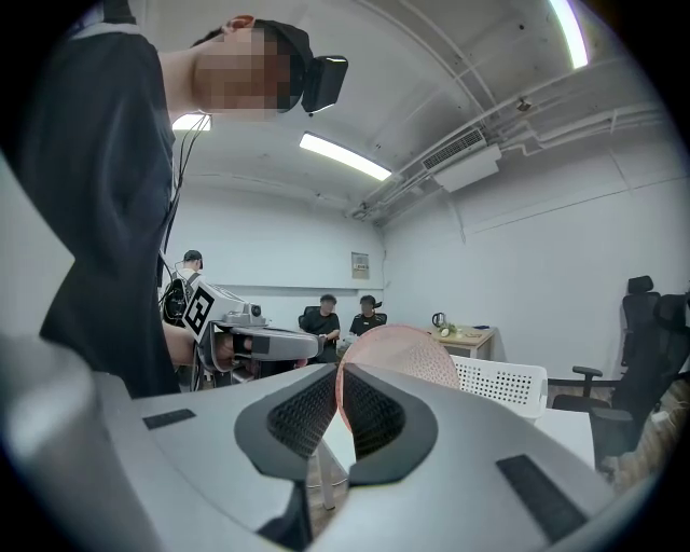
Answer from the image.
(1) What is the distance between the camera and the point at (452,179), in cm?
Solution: 189.6 centimeters.
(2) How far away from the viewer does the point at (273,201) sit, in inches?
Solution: 103.2 inches.
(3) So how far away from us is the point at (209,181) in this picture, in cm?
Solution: 200.4 centimeters.
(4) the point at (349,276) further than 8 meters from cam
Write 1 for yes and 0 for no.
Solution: 0
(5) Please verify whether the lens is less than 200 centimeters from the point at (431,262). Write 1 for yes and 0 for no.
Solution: 0
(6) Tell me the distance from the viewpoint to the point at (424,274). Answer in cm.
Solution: 286.7 centimeters.
